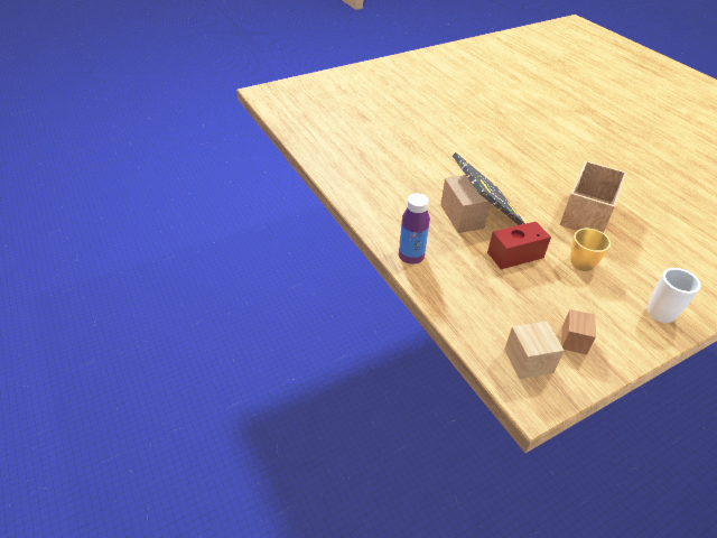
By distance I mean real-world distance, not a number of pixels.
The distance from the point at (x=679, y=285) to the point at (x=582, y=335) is 19 cm.
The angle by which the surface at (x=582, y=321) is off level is 0 deg.
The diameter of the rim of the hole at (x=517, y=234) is 2 cm.
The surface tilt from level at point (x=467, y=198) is 2 deg.
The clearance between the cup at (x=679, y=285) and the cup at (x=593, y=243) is 8 cm.
